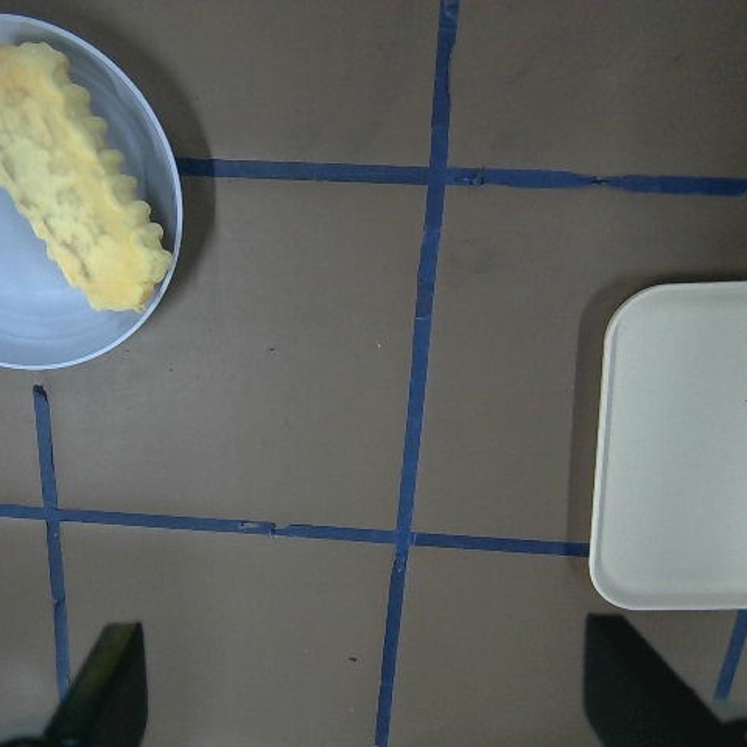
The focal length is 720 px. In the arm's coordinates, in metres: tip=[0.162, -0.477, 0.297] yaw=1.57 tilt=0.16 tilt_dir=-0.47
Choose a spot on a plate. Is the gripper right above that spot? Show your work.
Plate: at (696, 529)
Going straight down, the gripper lands at: (361, 343)
Offset right in the image ≈ 0.217 m
Offset up in the image ≈ -0.127 m
Image right, in the arm's axes = (cos(yaw), sin(yaw)) = (cos(1.57), sin(1.57)) = (0.001, 1.000)
Image up, in the arm's axes = (-sin(yaw), cos(yaw)) = (-1.000, 0.001)
Move = offset right × image right + offset up × image up = 0.217 × (0.001, 1.000) + (-0.127) × (-1.000, 0.001) = (0.127, 0.217) m
Target = tip + move = (0.162, -0.477) + (0.127, 0.217) = (0.289, -0.260) m
Distance to move = √(0.127² + 0.217²) = 0.251 m
Lined up (within 0.02 m)? 0.251 ≥ 0.02, so no
